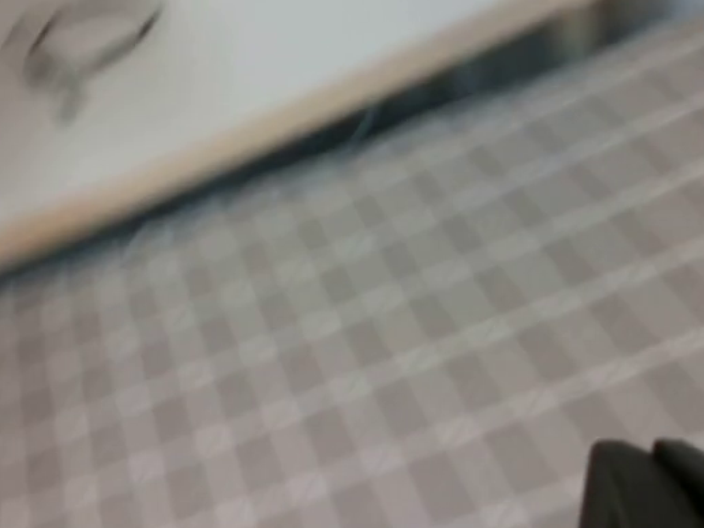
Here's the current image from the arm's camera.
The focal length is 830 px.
ok so pixel (55, 19) and pixel (404, 97), which one is further away from the camera in this shot
Reply in plain English.
Between pixel (55, 19) and pixel (404, 97), the object deeper in the scene is pixel (55, 19).
Do you think pixel (592, 510) or pixel (633, 246) is closer to the camera? Reply in plain English.
Of pixel (592, 510) and pixel (633, 246), the shallower in depth is pixel (592, 510).
Estimate how far from the lens pixel (14, 431) is. (Unit: millimeters) Reply in plain English.
The distance between the lens and pixel (14, 431) is 483 mm.
